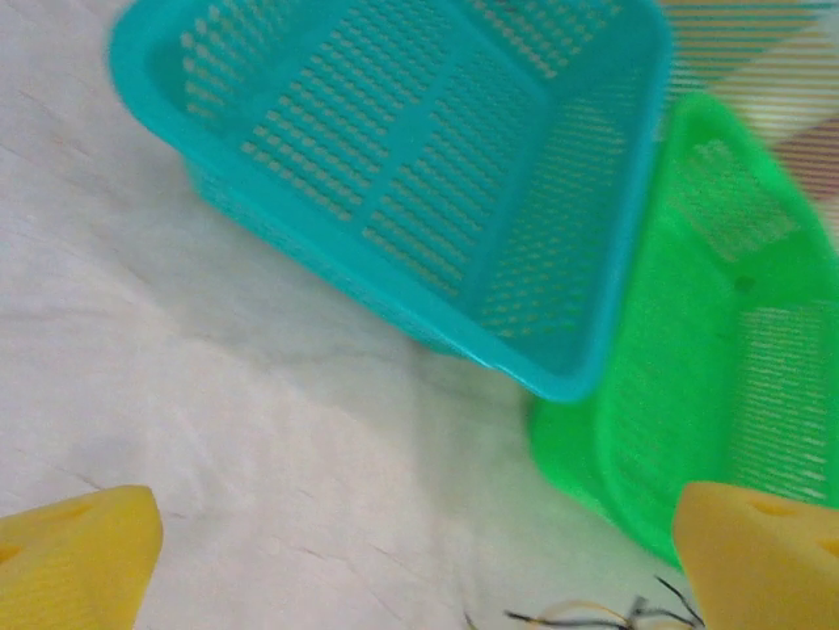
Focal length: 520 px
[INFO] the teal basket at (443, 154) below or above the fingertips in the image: above
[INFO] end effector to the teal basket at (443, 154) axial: 33.3 cm
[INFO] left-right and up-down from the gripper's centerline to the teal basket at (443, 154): 2.4 cm to the right, then 1.2 cm up
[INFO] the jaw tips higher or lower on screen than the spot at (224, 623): higher
